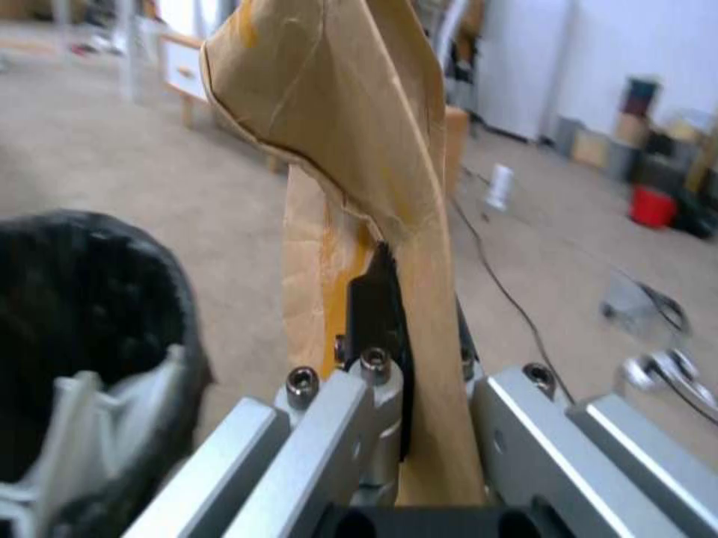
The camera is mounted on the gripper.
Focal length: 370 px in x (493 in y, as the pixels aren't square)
point <582, 337> z distance from camera (m): 1.1
distance point <129, 356> to point <675, 274> (m): 2.1
point <684, 225> distance to camera (m): 2.1
range point <387, 282> to point <594, 219> (m): 2.4
point <582, 337>–point <684, 225> distance (m): 1.6
relative depth point <594, 219> wrt point <387, 282> (m): 1.9
point <182, 113> depth (m): 2.4
